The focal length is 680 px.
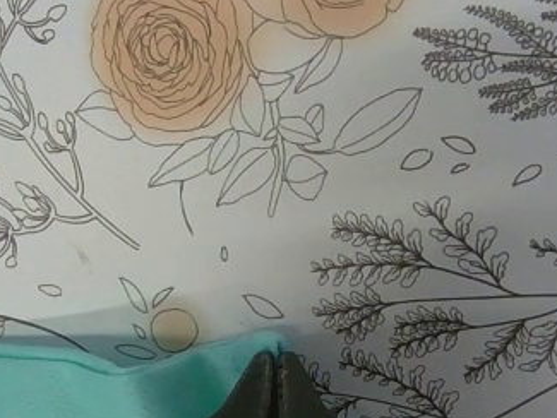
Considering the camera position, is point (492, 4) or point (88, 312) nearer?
point (492, 4)

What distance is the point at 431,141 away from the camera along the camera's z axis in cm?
13.6

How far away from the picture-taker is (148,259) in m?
0.16

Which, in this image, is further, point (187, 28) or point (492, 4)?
point (187, 28)

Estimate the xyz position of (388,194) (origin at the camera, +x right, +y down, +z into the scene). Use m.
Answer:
(0.023, -0.003, 0.140)

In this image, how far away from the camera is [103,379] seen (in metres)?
0.17

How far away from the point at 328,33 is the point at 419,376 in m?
0.07

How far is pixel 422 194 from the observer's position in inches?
5.41

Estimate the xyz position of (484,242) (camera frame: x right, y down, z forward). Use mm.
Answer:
(41, 7, 135)

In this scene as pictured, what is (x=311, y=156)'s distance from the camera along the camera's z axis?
0.14 metres

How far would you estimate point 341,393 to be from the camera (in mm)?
148

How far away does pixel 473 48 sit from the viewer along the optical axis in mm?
131

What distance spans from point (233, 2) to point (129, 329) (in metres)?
0.08

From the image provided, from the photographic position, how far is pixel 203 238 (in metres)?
0.15

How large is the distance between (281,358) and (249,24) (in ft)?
0.23

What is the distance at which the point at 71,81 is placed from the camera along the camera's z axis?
0.525 feet

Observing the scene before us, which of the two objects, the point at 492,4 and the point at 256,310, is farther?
the point at 256,310

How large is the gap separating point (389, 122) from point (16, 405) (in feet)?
0.40

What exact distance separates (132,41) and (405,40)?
0.06 metres

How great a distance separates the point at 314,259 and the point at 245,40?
48 mm

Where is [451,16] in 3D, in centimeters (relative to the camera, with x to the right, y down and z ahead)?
(3.3, -3.6, 13.2)
